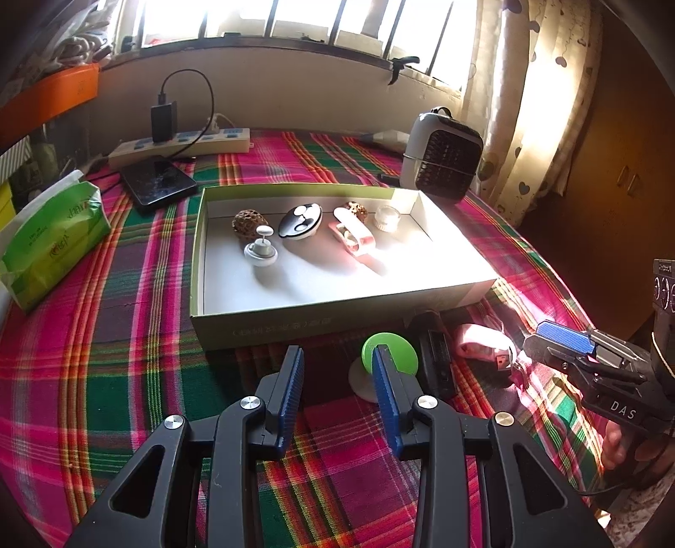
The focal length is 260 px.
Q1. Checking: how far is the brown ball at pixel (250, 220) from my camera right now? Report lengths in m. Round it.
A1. Around 0.19 meters

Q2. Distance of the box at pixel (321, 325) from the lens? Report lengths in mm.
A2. Around 159 millimeters

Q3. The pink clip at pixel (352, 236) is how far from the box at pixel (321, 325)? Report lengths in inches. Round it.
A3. Around 4 inches

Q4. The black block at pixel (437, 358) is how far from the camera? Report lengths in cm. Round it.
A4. Around 15 centimeters

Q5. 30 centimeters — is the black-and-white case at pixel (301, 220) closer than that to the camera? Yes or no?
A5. Yes

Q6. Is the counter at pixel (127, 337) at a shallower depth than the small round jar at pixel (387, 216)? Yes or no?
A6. Yes

